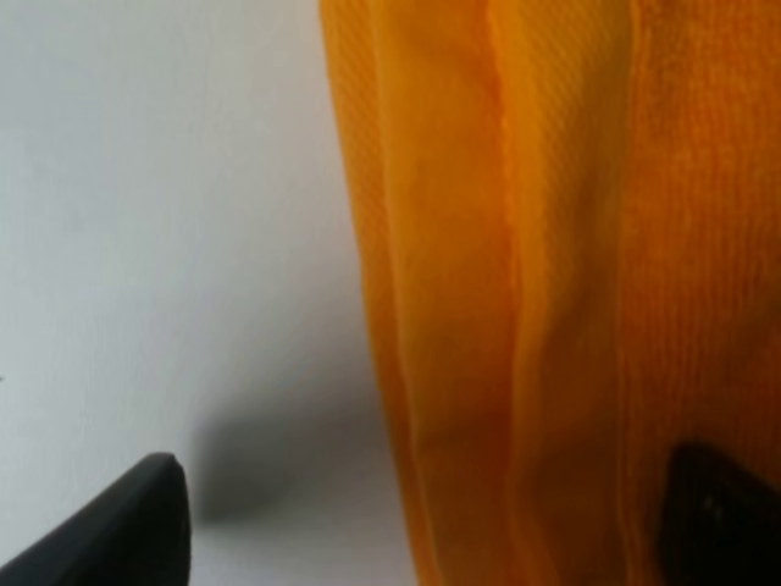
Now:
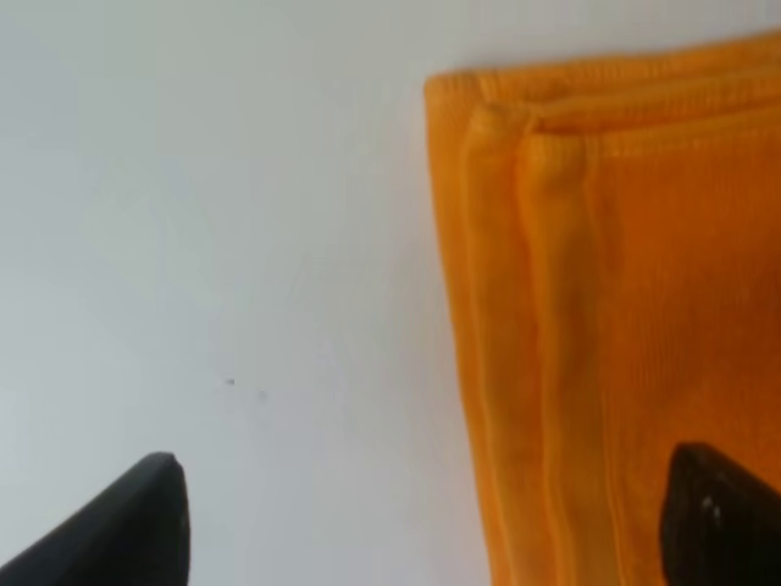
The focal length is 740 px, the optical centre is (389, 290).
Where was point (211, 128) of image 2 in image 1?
out of view
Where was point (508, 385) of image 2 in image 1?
[430, 362]
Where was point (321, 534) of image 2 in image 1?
out of view
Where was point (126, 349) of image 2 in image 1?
out of view
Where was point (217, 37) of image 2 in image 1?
out of view
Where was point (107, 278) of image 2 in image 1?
out of view
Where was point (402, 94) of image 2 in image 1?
out of view
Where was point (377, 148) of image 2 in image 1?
out of view
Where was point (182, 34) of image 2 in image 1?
out of view
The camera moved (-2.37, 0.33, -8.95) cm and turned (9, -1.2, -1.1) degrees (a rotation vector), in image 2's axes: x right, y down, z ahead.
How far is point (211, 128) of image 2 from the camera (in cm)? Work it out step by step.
Match in image 1: out of view, so can't triangulate
Depth ≈ 20.4 cm
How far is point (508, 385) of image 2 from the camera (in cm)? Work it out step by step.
Match in image 1: (430, 362)
Lens distortion: small
Corrected for the turn = (430, 362) rotated by (-9, 1.2, 1.1) degrees = (444, 483)
Shift in y = 483 - 385 = 98 px
Pixels from centre = 483 - 290 = 193 px
Depth = (focal length · move down - pixels from centre · move ahead) / shift = (740 · 0.33 - 193 · (-8.95)) / 98 = (244.2 - (-1727.35)) / 98 = 1971.55 / 98 = 20.1 cm
